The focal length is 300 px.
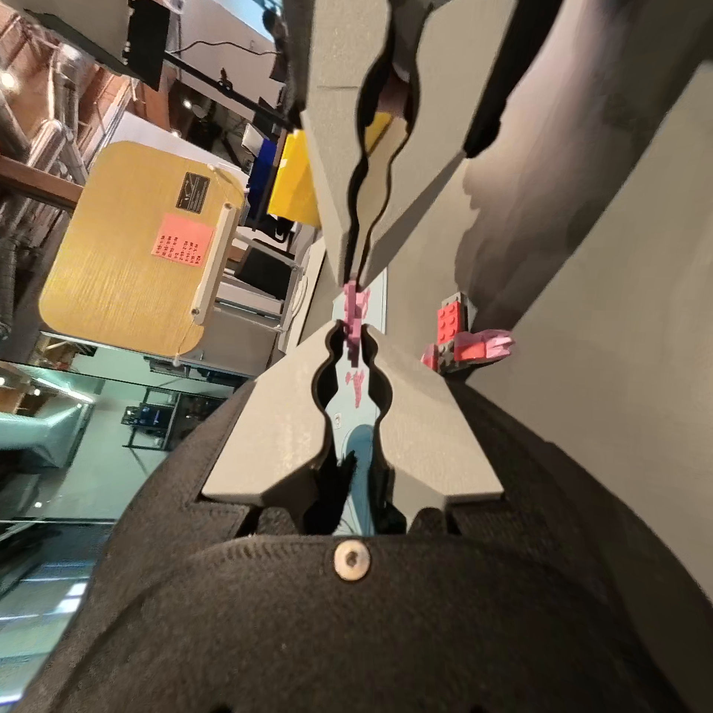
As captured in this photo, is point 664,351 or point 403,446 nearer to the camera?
point 403,446

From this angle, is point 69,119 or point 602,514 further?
point 69,119

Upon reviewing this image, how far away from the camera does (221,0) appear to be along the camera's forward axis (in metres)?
4.956

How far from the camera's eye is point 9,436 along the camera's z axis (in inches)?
148.83

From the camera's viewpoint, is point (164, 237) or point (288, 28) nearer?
point (288, 28)

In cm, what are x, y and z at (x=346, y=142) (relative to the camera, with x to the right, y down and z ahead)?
(-0.4, -7.8, 10.9)

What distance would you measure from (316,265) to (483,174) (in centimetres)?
37.2

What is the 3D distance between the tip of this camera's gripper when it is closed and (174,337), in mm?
439

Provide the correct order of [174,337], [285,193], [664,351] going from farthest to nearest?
[285,193] > [174,337] > [664,351]

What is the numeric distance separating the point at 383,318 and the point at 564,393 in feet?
0.565

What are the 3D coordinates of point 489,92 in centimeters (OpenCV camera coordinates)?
(4.5, -8.9, 10.0)

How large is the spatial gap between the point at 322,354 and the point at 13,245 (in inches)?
165.32

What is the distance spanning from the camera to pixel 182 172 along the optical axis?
1.692 feet

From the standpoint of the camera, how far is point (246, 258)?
291.8 cm

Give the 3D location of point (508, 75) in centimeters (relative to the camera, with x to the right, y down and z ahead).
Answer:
(5.0, -9.2, 9.9)

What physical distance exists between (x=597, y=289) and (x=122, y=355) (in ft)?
19.492

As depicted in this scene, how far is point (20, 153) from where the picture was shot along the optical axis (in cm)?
257.6

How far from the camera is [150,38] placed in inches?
29.44

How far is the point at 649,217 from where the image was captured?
0.114 m

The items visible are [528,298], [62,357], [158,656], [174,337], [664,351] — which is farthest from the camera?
[62,357]

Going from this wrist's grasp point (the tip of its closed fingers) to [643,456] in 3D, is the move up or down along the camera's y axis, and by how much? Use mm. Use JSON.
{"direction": "down", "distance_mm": 48}

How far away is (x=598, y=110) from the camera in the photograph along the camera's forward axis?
0.144 m

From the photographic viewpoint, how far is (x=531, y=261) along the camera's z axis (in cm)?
15.5

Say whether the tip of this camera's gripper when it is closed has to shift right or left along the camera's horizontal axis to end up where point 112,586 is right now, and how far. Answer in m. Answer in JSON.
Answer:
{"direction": "left", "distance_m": 0.041}

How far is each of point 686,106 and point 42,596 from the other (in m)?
7.660

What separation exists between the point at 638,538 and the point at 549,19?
0.165 meters

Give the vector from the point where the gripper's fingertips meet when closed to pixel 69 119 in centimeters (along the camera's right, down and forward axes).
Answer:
(-295.0, -242.4, 292.0)
